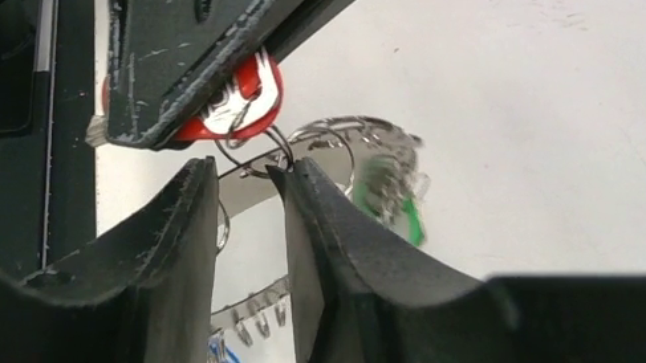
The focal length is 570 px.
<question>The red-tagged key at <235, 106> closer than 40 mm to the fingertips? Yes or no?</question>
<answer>yes</answer>
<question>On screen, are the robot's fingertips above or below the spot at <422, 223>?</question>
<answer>above</answer>
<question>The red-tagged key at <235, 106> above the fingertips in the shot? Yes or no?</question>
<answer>yes</answer>
